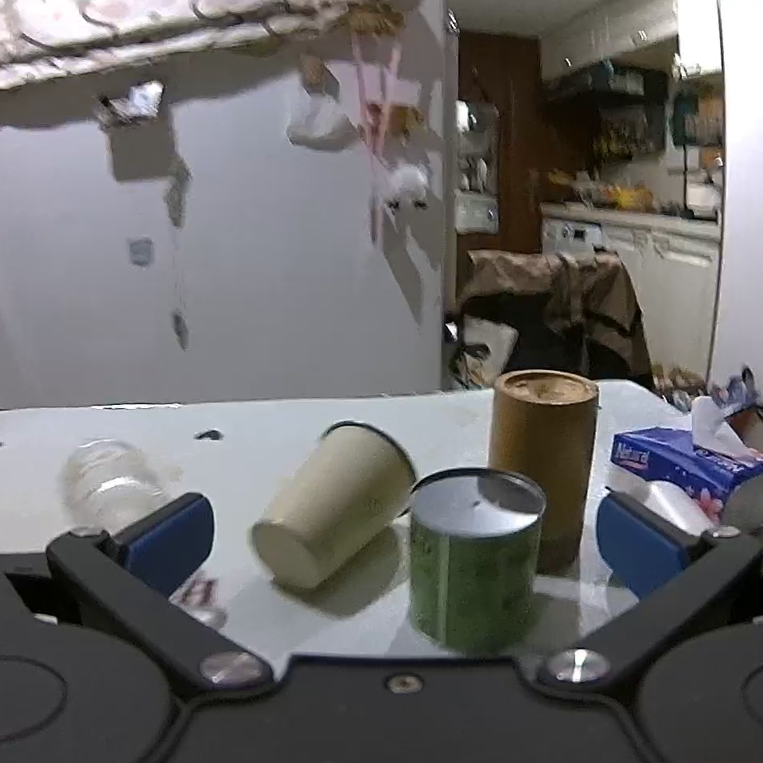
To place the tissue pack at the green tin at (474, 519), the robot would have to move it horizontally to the left in the image.
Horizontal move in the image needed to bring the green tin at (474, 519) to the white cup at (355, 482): left.
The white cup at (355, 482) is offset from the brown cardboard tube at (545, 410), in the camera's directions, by 11 centimeters to the left, 5 centimeters down and 2 centimeters forward.
